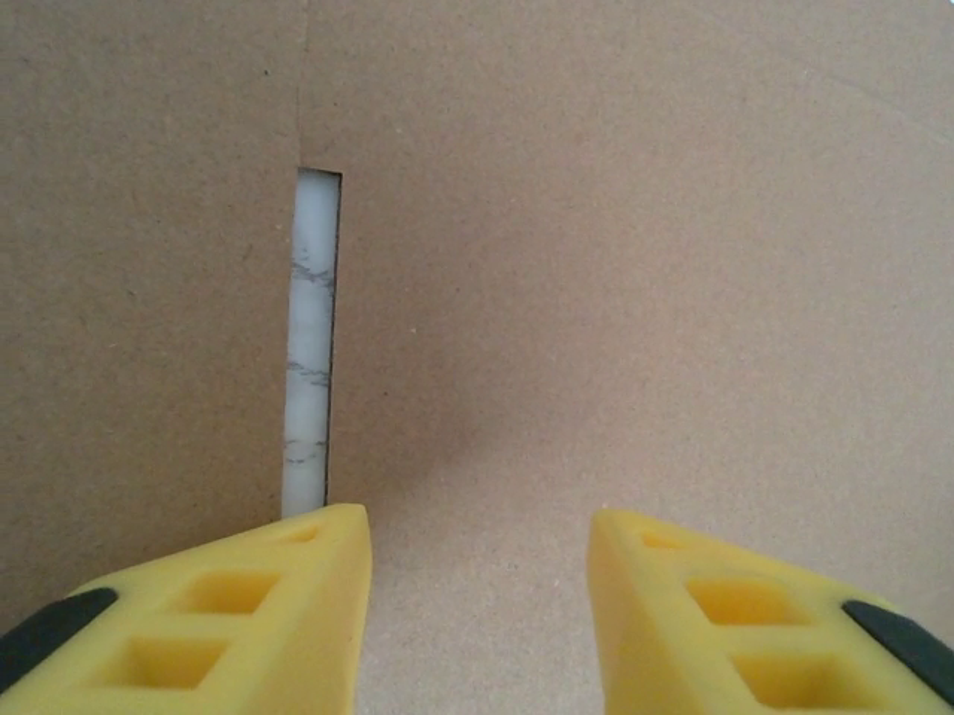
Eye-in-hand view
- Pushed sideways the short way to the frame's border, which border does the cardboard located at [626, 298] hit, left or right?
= right
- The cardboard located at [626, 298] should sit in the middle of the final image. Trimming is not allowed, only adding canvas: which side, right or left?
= right
